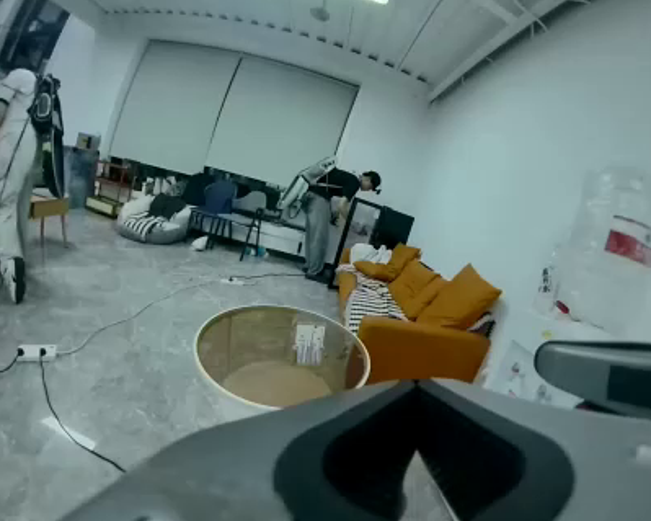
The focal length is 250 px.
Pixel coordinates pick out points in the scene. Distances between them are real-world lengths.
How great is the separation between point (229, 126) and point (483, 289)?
3.510 m

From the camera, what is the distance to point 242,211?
3.145m

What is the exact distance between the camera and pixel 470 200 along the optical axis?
1.422 metres

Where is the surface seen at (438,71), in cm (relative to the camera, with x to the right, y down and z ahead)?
(114.3, -221.9, 218.0)

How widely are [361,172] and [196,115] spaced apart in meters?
2.404

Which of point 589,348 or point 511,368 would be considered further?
point 511,368

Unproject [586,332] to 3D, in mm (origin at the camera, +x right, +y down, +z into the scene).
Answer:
(602, 189, 359)

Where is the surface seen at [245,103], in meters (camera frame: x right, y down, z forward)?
(-1.156, -2.010, 3.015)

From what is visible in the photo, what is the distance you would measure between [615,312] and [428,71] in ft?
10.276

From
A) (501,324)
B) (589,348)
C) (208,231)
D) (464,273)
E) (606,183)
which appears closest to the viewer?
(589,348)

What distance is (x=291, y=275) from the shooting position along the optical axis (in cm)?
277.2

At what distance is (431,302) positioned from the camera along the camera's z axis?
4.320 ft

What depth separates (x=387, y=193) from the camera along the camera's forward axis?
2.906m

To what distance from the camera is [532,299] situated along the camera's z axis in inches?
30.30

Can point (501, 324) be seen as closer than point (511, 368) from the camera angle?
No

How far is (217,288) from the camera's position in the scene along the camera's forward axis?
2.045 metres

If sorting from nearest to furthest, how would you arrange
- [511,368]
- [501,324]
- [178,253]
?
[511,368]
[501,324]
[178,253]

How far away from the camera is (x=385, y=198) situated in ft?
9.577

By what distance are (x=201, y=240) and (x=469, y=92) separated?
10.423 ft

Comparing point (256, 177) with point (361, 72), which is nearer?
point (361, 72)

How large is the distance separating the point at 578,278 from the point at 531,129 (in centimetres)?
103.5

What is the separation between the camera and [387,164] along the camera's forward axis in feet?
9.312

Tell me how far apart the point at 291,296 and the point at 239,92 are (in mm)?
2766
